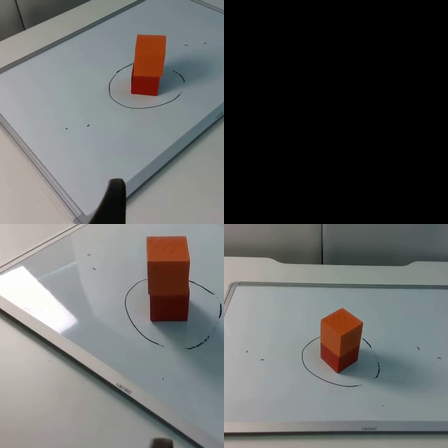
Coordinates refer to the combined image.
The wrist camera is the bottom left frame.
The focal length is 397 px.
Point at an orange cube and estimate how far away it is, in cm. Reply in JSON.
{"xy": [168, 263], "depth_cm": 45.6}
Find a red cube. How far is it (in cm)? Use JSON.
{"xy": [169, 306], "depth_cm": 50.9}
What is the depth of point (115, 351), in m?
0.500
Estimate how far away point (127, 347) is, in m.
0.503
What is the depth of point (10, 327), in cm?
52.9
